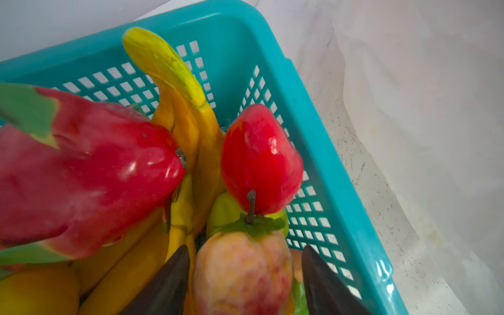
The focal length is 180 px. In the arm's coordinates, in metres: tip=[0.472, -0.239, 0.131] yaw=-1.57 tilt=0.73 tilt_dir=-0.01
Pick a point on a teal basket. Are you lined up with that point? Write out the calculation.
Teal basket: at (219, 33)
Where the gripper would land if lowered vertically: (245, 257)
Offset right in the picture ≈ -0.020 m
Offset up in the picture ≈ 0.149 m
Picture right, in the arm's axes = (cos(yaw), sin(yaw)) = (cos(-1.57), sin(-1.57)) = (0.001, -1.000)
Picture up, in the arm's axes = (-sin(yaw), cos(yaw)) = (1.000, 0.001)
Move = offset right × picture right + offset up × picture up = -0.020 × (0.001, -1.000) + 0.149 × (1.000, 0.001) = (0.149, 0.020) m
New position = tip + move = (0.472, -0.239) + (0.149, 0.020) = (0.621, -0.219) m
Length of the move = √(0.149² + 0.020²) = 0.150 m
Lined up (within 0.02 m)? 0.150 ≥ 0.02, so no
